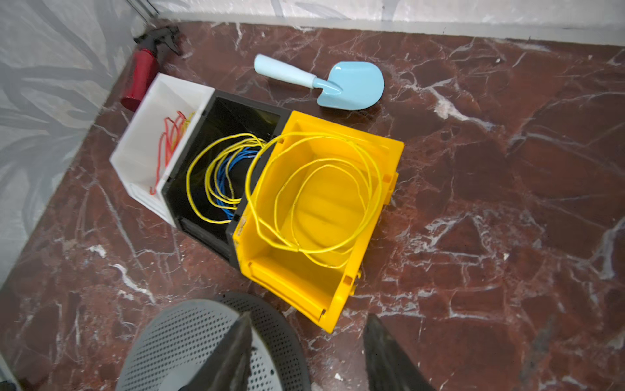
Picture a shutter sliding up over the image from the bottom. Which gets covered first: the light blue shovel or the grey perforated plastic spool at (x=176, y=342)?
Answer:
the grey perforated plastic spool
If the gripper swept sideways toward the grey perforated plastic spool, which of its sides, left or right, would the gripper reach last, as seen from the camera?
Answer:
left
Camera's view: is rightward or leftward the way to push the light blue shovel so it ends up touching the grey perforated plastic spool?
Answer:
leftward
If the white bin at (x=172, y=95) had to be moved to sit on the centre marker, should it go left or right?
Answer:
right
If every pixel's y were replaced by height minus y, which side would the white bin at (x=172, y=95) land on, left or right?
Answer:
left
